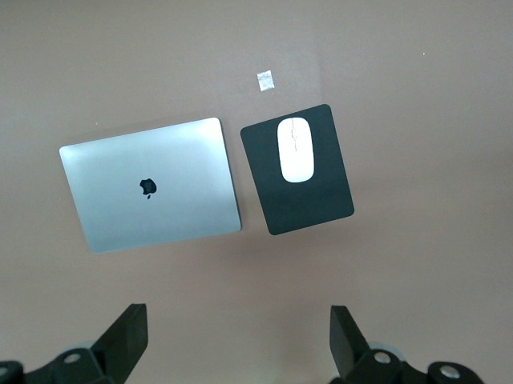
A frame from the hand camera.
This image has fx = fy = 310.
Query: Which is more compact in actual size, the laptop or the white mouse?
Result: white mouse
Query: As the image shows it, is the laptop left or right of the white mouse?
Result: left
Query: Which direction, right or left, would a robot push the small white scrap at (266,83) to get it to the laptop?
Result: left
Query: To put the small white scrap at the laptop, which way in the frame must it move? Answer with up or down.
Result: down
